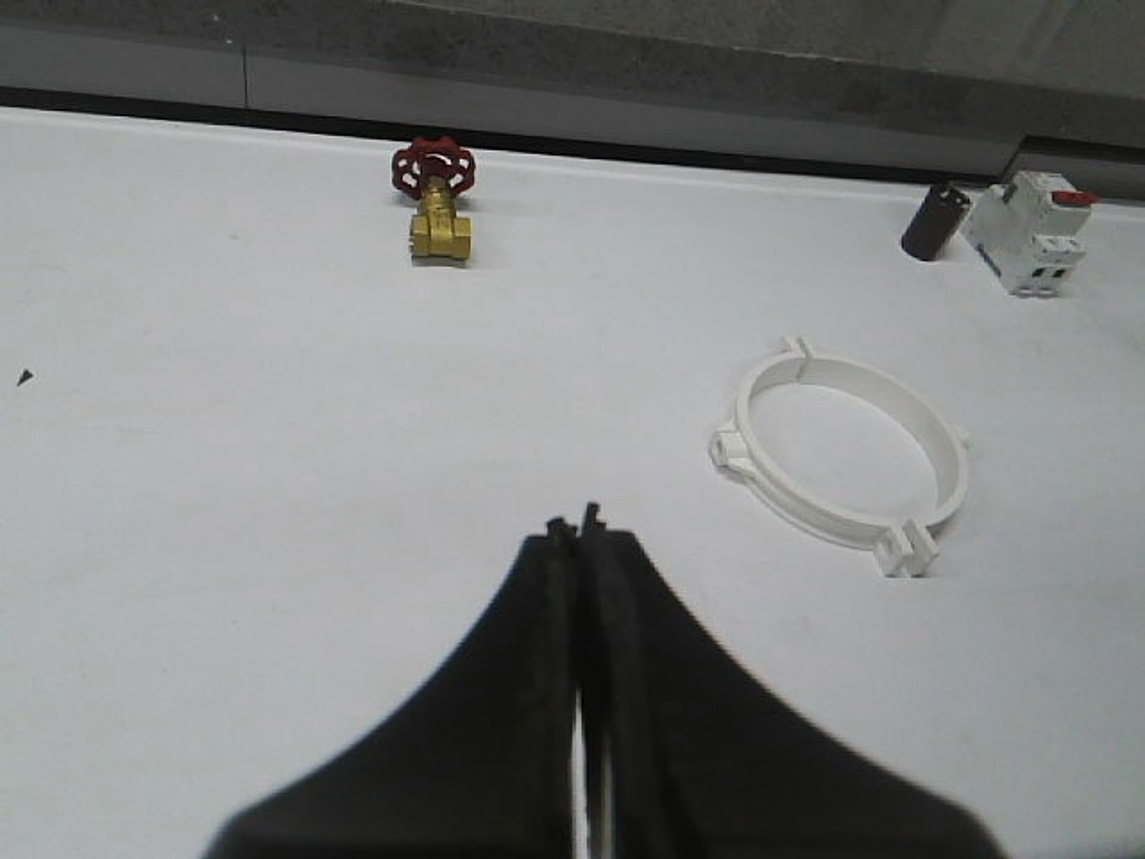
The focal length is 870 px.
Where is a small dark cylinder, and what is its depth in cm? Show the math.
Location: (943, 206)
Endpoints: (914, 257), (954, 189)
Span in pixels = √((954 - 914)² + (257 - 189)²) = 79 px
Actual span ≈ 5.2 cm
Distance = focal length · actual span / span in pixels = 870 · 5.2 / 79 = 57.3 cm
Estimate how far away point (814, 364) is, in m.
0.512
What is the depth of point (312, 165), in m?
0.569
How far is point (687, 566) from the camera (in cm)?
40.8
